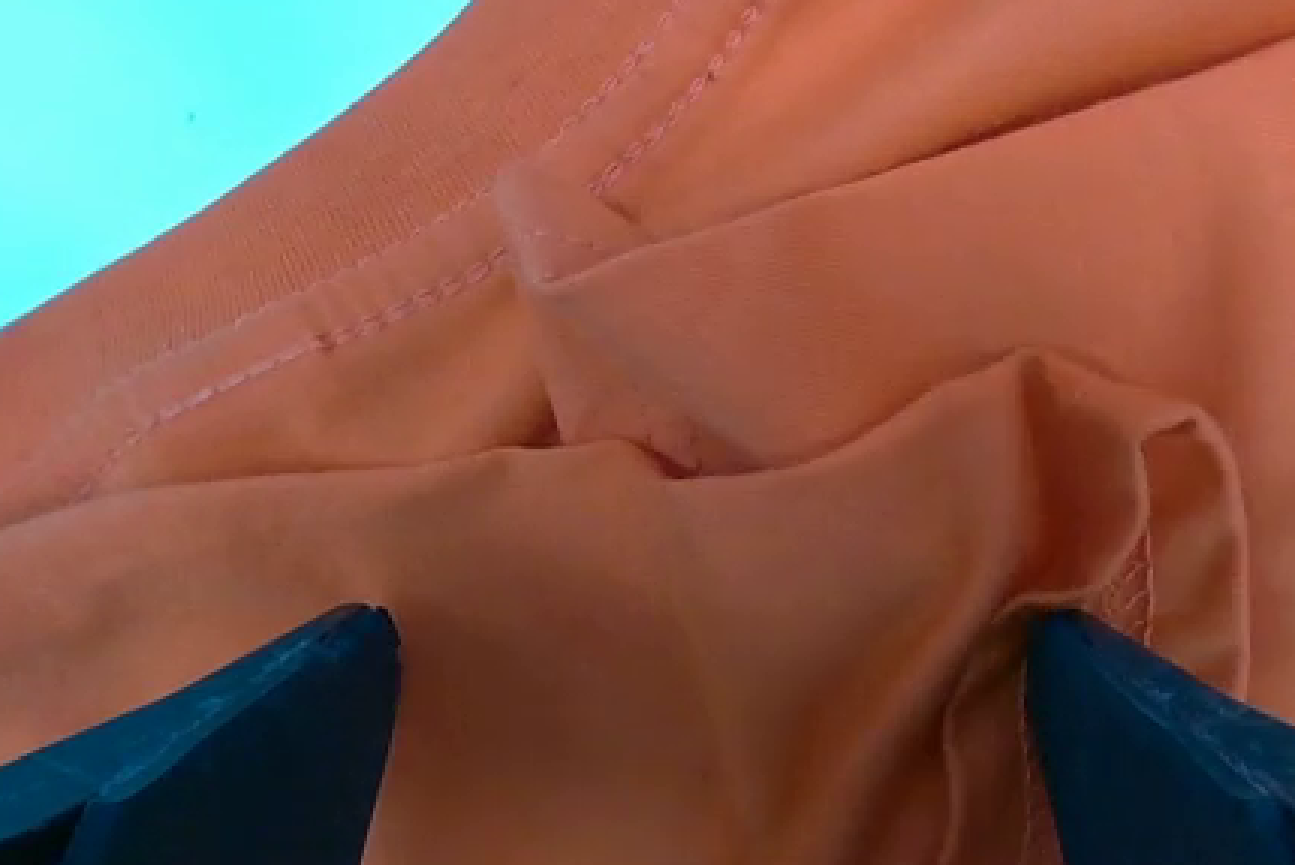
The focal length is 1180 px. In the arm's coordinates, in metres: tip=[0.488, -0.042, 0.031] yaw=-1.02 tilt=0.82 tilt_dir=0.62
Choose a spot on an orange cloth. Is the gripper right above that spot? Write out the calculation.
Orange cloth: pixel (1142, 194)
Going straight down, the gripper lands at: (712, 633)
Error right in the picture ≈ 0.052 m
Error up in the picture ≈ 0.052 m
Picture right, in the arm's axes = (cos(yaw), sin(yaw)) = (cos(-1.02), sin(-1.02)) = (0.523, -0.852)
Picture up, in the arm's axes = (-sin(yaw), cos(yaw)) = (0.852, 0.523)
Move = error right * picture right + error up * picture up = 0.052 * (0.523, -0.852) + 0.052 * (0.852, 0.523) = (0.071, -0.017) m
Target = tip + move = (0.488, -0.042) + (0.071, -0.017) = (0.559, -0.059) m
Distance to move = sqrt(0.071^2 + (-0.017)^2) = 0.073 m
Lined up (within 0.02 m)? 0.073 >= 0.02, so no
